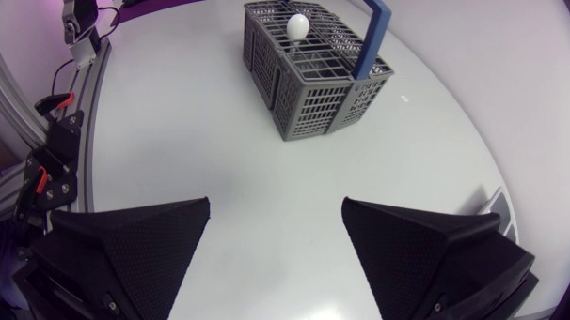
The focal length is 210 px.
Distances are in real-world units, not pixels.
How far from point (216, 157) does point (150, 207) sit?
0.697ft

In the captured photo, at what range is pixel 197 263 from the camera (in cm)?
21.2

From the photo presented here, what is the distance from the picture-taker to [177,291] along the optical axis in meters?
0.07

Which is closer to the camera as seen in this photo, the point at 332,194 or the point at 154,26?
the point at 332,194

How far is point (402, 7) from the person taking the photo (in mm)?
517

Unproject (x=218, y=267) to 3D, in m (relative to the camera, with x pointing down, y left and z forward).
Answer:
(0.125, 0.075, 0.215)

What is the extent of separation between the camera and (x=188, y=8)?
1.572 ft

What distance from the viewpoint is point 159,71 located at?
0.34m

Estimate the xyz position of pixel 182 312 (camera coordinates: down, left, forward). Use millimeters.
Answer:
(180, 115, 179)

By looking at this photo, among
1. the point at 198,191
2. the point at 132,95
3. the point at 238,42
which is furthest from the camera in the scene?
the point at 238,42

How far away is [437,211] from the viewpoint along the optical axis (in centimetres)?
29.5

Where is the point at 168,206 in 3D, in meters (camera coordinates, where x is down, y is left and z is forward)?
(0.020, 0.047, 0.077)

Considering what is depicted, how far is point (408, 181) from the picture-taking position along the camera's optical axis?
12.28 inches

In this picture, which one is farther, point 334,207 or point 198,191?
point 334,207

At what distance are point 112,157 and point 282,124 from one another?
0.873ft

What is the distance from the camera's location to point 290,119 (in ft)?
0.86

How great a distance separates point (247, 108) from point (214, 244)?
0.680ft

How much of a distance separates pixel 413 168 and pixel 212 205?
0.33m

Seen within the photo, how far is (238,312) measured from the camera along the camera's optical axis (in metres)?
0.19

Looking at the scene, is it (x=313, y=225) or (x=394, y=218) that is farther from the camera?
(x=313, y=225)

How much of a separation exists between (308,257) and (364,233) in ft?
0.57

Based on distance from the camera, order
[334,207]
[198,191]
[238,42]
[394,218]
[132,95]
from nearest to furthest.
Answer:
[394,218]
[198,191]
[334,207]
[132,95]
[238,42]

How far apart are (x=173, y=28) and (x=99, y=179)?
415 mm
